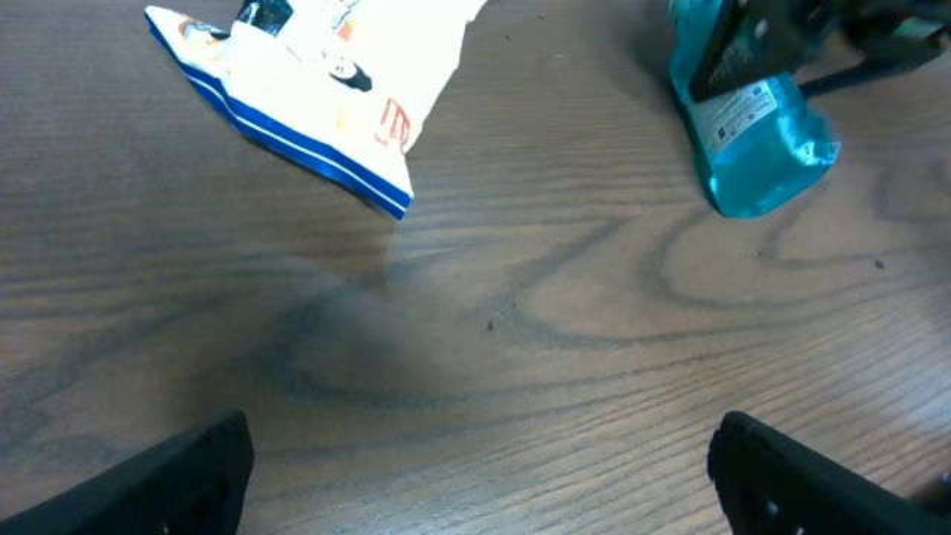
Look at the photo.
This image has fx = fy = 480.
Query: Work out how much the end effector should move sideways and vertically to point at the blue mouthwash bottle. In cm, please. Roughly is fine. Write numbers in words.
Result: Right: sixteen centimetres, then up: two centimetres.
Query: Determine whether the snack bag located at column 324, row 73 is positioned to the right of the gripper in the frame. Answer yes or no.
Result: No.
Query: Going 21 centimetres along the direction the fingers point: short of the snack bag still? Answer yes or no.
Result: No.
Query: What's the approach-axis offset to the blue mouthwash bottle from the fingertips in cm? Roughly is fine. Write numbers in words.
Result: Twenty centimetres.
